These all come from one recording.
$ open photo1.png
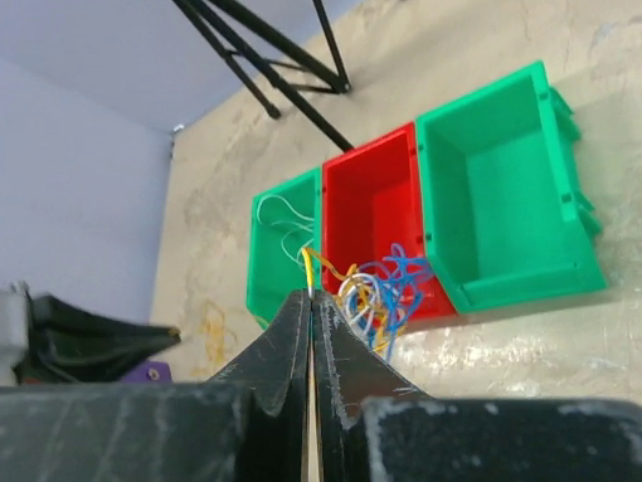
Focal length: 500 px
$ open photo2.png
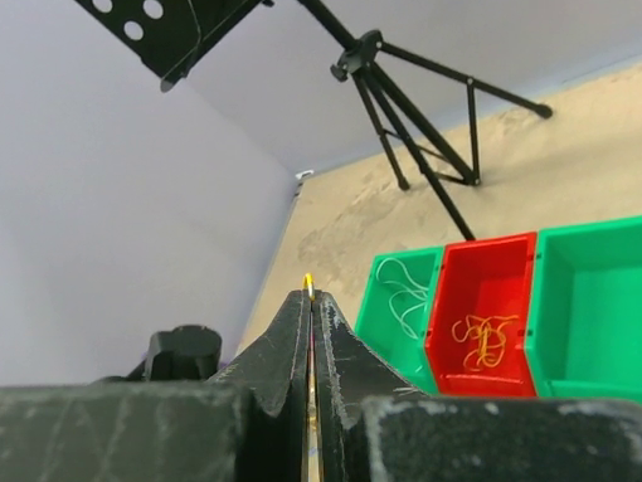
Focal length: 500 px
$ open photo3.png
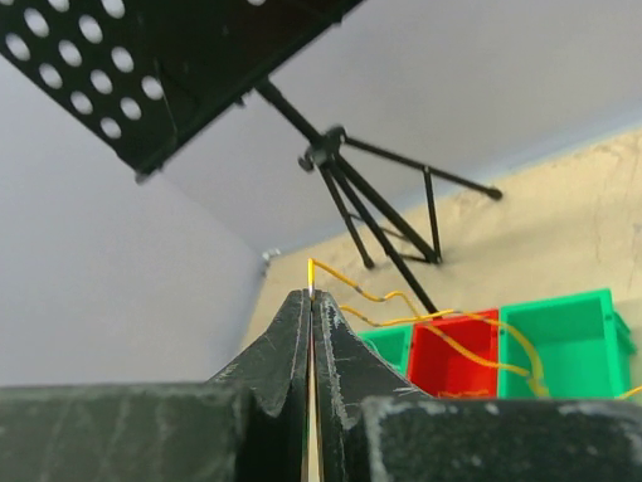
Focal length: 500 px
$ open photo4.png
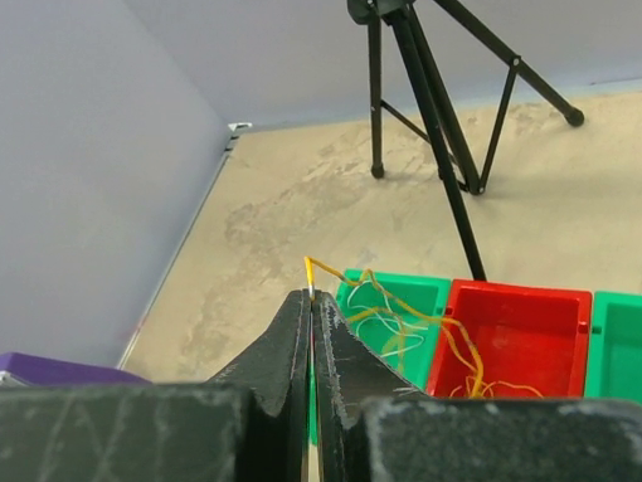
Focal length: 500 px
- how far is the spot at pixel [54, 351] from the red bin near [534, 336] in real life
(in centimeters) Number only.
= 66
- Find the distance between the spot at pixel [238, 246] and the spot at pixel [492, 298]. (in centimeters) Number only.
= 42
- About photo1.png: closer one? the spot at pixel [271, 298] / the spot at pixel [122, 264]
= spot at pixel [271, 298]
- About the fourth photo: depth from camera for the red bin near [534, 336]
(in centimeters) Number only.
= 48
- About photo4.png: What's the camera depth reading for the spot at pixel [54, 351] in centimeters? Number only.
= 73
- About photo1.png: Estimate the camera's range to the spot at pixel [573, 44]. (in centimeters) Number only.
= 46
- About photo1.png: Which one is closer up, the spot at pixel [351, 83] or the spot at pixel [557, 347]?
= spot at pixel [557, 347]
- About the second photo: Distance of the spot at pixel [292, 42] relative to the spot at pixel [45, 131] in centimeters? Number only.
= 47
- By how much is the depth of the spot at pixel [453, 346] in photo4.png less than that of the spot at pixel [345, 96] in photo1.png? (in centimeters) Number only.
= 23
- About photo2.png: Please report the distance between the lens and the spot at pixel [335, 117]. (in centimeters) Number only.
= 102
